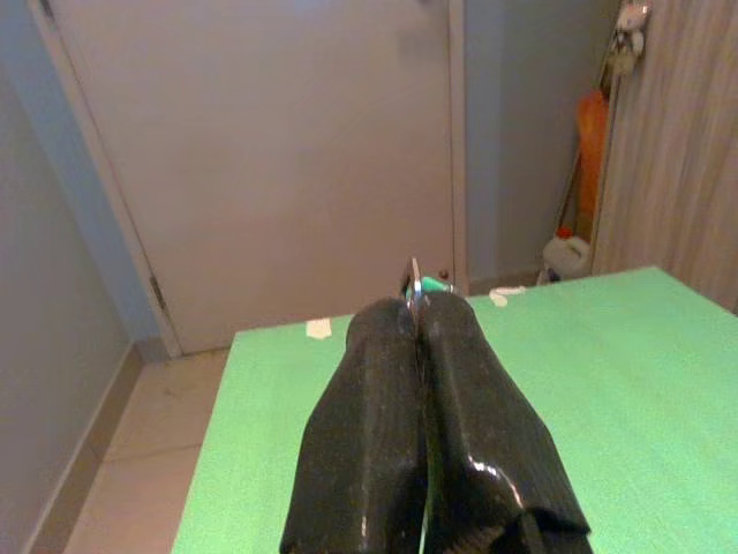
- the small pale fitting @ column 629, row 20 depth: 80 centimetres
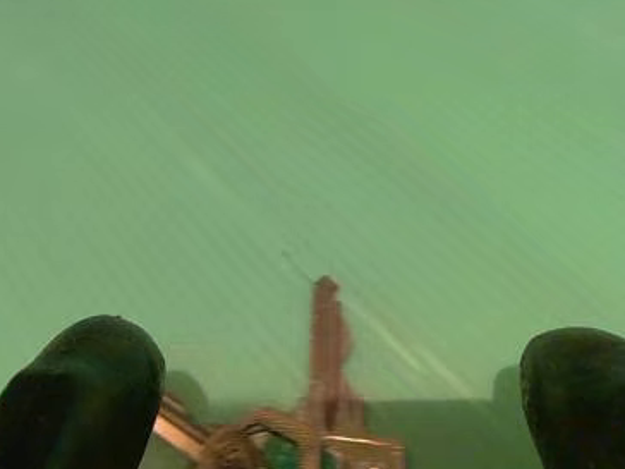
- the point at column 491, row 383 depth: 11 centimetres
